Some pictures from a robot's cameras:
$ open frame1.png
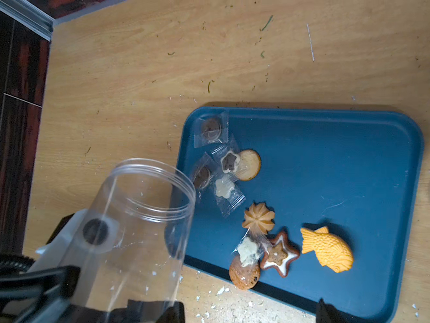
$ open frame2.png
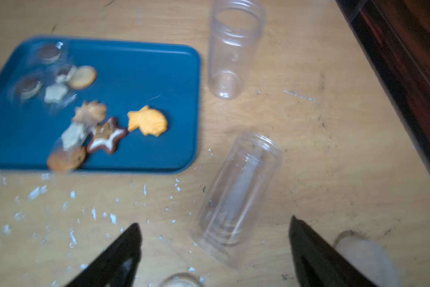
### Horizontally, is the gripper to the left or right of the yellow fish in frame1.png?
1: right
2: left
2

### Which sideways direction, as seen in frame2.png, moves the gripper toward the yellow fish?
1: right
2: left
2

